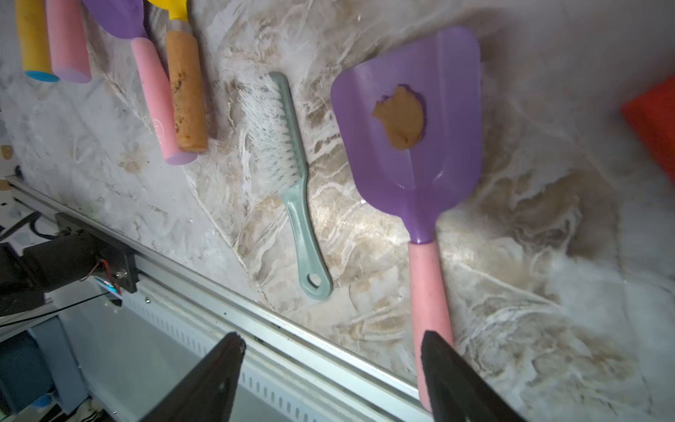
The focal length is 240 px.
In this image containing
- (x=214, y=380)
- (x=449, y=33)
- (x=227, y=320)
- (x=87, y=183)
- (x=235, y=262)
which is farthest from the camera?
(x=87, y=183)

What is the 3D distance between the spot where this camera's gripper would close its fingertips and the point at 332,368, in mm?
157

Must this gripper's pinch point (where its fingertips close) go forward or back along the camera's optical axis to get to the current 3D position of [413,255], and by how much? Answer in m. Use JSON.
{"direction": "forward", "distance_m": 0.051}

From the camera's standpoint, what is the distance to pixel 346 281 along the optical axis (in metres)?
0.192

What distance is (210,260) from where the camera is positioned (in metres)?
0.261

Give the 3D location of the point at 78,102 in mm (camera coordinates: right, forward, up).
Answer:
(-311, 289, 121)

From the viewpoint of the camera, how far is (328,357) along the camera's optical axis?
226mm

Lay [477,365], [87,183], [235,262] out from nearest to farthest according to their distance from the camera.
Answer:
[477,365] → [235,262] → [87,183]

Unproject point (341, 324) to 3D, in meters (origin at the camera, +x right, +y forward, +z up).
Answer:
(0.008, 0.206, -0.093)

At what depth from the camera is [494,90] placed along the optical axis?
121 mm

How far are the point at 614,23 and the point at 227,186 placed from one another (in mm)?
252

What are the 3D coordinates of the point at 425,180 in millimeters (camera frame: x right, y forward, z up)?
(55, 140, 16)

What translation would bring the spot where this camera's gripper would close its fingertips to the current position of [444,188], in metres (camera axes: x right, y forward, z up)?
(0.063, 0.040, 0.062)

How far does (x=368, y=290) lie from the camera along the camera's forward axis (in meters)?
0.185

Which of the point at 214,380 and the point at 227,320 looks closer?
the point at 214,380

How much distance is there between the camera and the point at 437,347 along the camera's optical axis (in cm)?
8.4

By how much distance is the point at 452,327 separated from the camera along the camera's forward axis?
0.163 m

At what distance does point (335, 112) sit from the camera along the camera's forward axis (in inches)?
5.30

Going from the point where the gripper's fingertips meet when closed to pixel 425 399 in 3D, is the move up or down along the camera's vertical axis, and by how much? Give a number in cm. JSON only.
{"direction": "down", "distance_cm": 6.2}

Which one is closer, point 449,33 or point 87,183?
point 449,33

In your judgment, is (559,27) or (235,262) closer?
(559,27)

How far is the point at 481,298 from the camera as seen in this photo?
15.0cm

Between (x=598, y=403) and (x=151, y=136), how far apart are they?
0.402 meters

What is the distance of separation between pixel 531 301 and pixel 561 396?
6.2cm

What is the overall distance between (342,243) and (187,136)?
5.54 inches

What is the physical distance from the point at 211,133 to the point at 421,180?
0.182 meters

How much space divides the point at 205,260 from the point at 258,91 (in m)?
0.187
